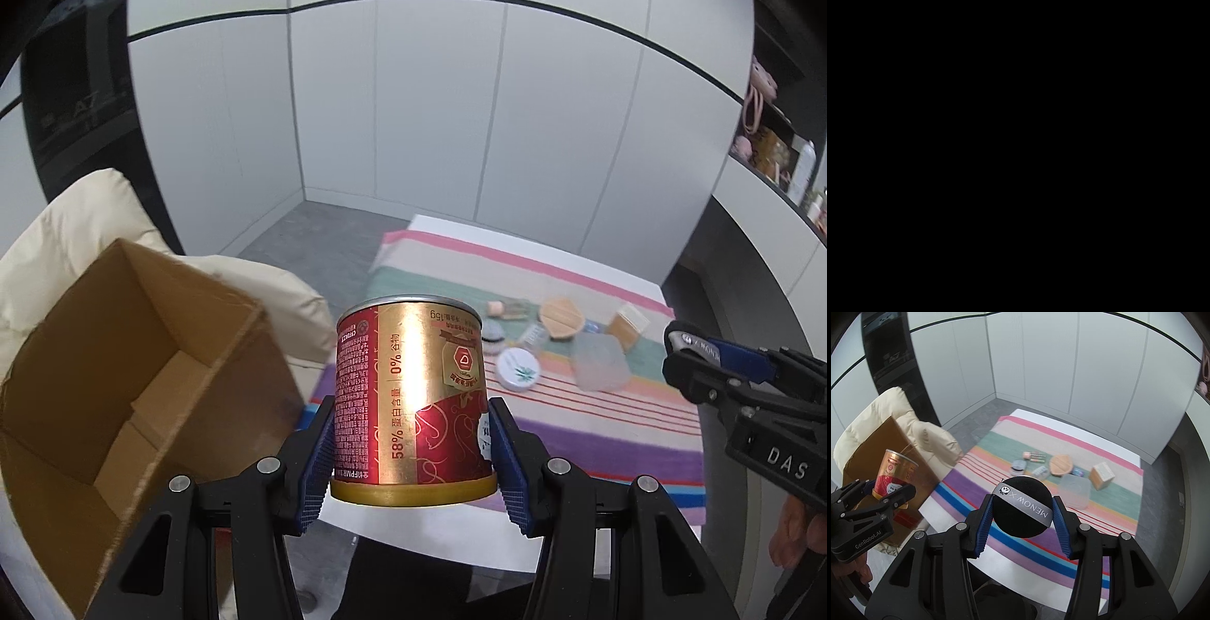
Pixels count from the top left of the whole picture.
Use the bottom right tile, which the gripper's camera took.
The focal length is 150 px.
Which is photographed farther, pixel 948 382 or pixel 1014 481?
pixel 948 382

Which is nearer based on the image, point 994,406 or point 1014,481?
point 1014,481

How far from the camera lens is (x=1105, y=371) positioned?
73.7 cm

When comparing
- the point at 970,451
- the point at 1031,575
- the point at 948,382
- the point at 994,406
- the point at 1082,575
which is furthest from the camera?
the point at 994,406

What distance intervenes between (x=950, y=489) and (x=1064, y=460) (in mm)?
322

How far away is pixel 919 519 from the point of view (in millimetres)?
352

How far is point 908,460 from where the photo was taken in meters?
0.14

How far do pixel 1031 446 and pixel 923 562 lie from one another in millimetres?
431

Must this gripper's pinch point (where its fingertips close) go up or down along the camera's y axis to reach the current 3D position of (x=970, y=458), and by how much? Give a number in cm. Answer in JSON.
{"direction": "up", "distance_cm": 4.4}

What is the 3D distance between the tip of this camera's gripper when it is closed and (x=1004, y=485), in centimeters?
2.7

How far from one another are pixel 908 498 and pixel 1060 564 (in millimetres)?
302

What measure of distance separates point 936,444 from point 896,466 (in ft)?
1.17

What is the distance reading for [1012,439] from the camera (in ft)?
1.58

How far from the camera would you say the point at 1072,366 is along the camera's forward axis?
0.86 m

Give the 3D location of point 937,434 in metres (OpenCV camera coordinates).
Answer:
(-0.282, -0.092, 0.426)

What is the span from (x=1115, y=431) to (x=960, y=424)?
4.660 feet

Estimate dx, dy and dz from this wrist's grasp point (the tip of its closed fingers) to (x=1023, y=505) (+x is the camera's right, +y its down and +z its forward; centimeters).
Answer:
(0.1, -0.4, -2.4)

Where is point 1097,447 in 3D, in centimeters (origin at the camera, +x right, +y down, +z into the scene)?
(26.1, -4.6, 44.5)

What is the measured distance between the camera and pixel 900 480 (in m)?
0.13

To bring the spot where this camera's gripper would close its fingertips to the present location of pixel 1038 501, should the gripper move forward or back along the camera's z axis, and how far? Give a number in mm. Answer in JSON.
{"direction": "back", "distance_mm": 21}

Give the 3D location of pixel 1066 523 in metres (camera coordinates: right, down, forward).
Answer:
(0.027, 0.037, 0.079)

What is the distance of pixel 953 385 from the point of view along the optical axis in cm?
108.2

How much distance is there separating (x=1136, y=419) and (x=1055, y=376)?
0.72 m

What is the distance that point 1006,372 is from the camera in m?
1.26

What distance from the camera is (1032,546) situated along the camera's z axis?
10.88 inches

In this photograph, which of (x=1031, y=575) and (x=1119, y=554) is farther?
(x=1031, y=575)

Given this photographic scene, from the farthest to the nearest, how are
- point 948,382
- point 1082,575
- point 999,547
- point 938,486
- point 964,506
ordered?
1. point 948,382
2. point 938,486
3. point 964,506
4. point 999,547
5. point 1082,575
